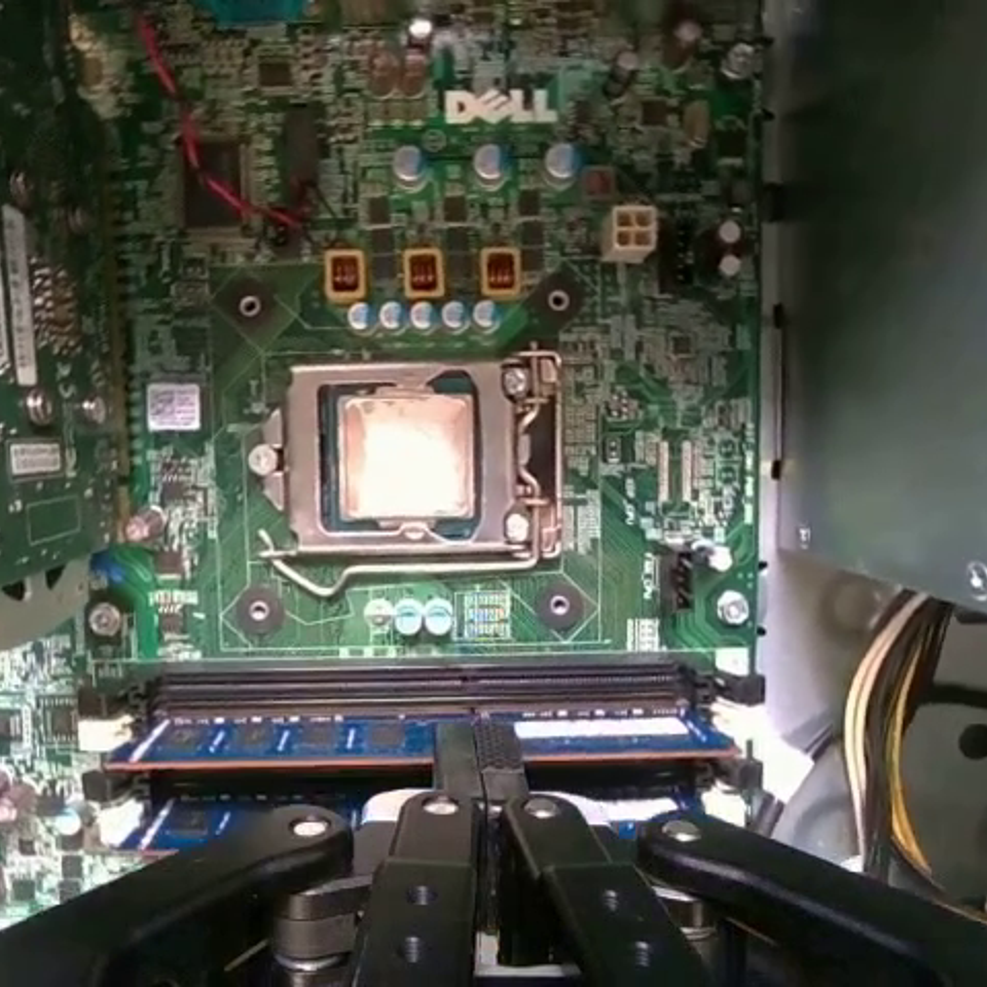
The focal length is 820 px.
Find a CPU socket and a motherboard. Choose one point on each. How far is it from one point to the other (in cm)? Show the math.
CPU socket: at (408, 463), depth ≈ 19.8 cm
Motherboard: at (297, 334), depth ≈ 20.0 cm
Difference in the image plane ≈ 4.2 cm
Depth difference = 20.0 − 19.8 = 0.2 cm
Straight-line distance = √(difference in the image plane² + depth difference²) = √(4.2² + 0.2²) = 4.2 cm
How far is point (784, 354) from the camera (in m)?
0.21
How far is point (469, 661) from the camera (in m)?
0.20
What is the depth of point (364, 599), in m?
0.20
